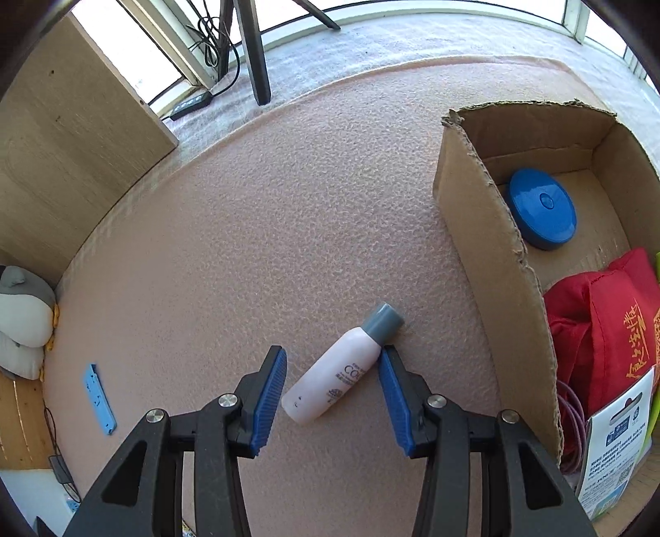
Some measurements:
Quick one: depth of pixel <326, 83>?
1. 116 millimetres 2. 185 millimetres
2.
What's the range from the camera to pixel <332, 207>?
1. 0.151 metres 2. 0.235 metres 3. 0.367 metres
1.
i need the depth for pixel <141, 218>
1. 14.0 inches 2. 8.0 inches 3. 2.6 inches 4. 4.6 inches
2.
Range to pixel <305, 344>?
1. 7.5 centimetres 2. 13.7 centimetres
2.
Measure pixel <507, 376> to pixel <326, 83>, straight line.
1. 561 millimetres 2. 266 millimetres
2.
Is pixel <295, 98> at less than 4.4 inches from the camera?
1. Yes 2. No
2.
